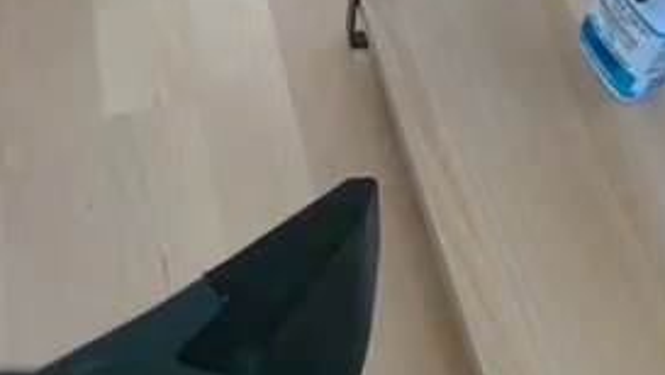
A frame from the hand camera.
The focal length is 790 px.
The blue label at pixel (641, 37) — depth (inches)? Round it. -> 14 in
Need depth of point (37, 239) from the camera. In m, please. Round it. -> 0.39 m
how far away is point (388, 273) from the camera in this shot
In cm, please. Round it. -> 38 cm
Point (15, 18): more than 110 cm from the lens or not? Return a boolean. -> false
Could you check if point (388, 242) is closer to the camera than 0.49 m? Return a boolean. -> true
